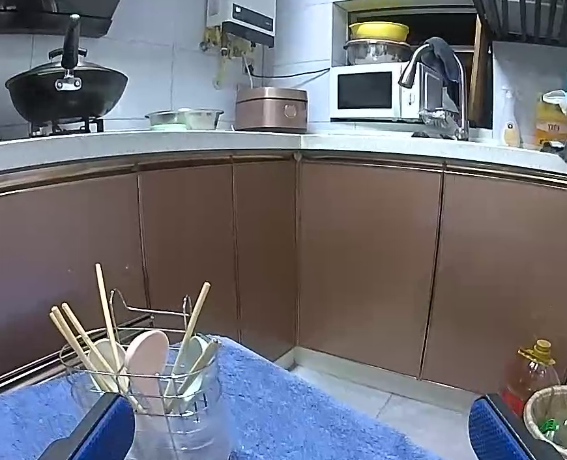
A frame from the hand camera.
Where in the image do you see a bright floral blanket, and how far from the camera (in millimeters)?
I can't tell, because I don't see any bright floral blanket.
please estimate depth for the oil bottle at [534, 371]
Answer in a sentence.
The distance from the camera to the oil bottle at [534, 371] is 775 millimeters.
